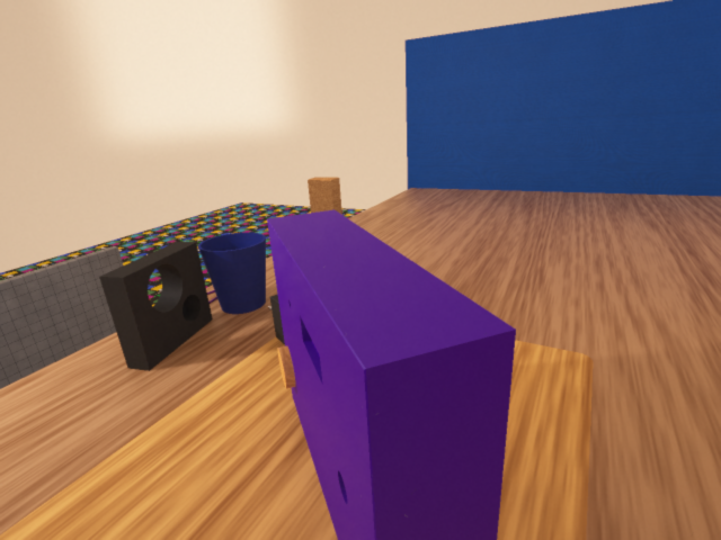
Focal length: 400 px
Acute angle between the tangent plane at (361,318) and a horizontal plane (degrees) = 0
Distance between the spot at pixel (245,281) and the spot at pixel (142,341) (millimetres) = 143
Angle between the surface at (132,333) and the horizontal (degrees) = 90
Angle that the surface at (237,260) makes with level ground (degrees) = 82
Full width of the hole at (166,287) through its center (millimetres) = 53
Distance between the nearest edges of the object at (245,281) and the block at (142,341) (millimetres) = 9
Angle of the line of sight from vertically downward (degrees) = 69
